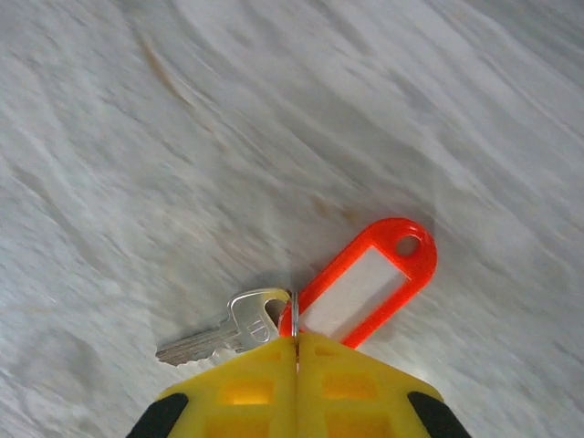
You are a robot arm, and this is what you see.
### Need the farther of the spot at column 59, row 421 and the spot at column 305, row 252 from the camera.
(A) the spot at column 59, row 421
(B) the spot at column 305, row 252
A

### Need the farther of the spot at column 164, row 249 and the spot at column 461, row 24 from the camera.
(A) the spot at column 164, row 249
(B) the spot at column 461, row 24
A

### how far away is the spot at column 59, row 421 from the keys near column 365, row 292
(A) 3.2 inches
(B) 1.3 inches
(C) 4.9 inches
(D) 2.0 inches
C

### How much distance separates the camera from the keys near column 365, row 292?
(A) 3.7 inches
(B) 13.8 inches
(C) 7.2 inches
A

